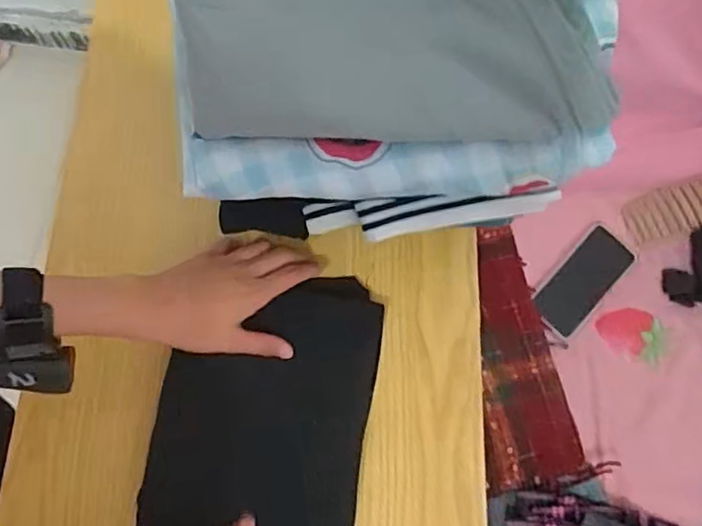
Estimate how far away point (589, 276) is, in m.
0.816
